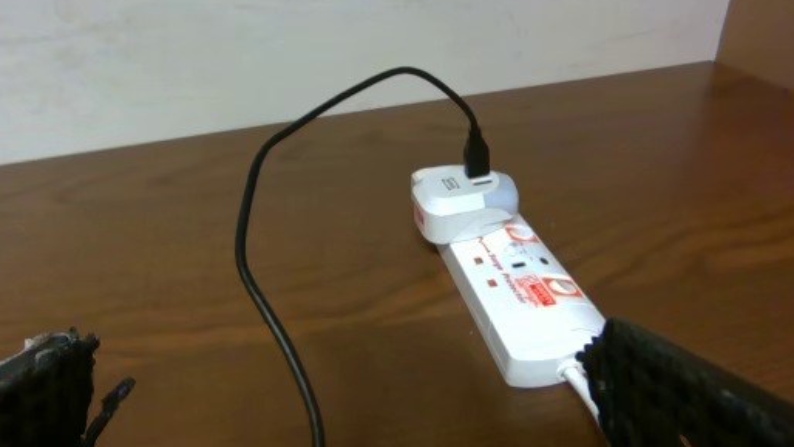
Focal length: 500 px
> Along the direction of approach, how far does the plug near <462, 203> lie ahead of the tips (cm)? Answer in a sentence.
The along-axis distance from the fingertips to the plug near <462, 203> works out to 22.8 cm.
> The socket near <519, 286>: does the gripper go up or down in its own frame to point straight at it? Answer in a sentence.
To aim directly at the socket near <519, 286>, the end effector must shift, in its own frame, down.
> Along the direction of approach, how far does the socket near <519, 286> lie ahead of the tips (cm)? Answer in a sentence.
The along-axis distance from the fingertips to the socket near <519, 286> works out to 18.1 cm.
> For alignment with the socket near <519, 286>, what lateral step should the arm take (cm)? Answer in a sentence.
Laterally, the socket near <519, 286> lies away from the gripper tips by 11.5 cm right.
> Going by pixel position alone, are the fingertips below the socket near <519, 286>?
Yes.
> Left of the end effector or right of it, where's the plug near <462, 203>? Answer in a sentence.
The lateral correction needed for the plug near <462, 203> is to the right.
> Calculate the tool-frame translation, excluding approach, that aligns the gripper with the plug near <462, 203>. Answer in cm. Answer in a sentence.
To center the plug near <462, 203> on the tool axis, the gripper moves 8.7 cm right and 7.4 cm down.
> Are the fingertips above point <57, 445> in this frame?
Yes.
